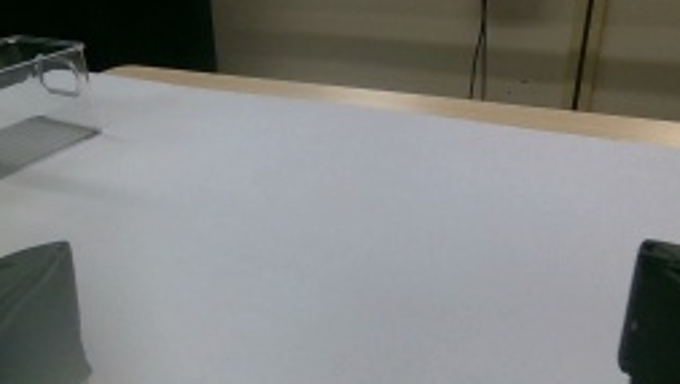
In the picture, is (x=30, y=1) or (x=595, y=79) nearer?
(x=30, y=1)

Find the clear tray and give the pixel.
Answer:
(20, 46)

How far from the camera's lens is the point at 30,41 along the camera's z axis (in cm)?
47.2

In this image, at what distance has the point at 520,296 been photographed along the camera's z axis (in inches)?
10.43

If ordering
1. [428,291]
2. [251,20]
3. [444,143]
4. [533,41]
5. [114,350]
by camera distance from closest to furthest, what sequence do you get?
[114,350] < [428,291] < [444,143] < [533,41] < [251,20]

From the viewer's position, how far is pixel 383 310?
0.260m

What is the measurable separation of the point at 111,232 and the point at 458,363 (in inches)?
8.35

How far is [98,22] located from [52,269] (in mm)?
1467

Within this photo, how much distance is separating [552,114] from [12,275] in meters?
0.501

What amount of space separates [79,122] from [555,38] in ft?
4.208

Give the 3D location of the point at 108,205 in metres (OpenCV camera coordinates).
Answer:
(-0.147, 0.009, 0.362)

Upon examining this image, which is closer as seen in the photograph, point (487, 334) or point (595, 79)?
point (487, 334)

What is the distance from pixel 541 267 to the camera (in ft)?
0.936

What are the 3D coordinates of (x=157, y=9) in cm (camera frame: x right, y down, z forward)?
(-45.4, -45.1, 144.0)

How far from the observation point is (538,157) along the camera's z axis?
398 millimetres

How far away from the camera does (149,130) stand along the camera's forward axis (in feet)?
1.571

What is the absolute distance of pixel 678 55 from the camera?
1402mm

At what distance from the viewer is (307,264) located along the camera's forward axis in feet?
0.966
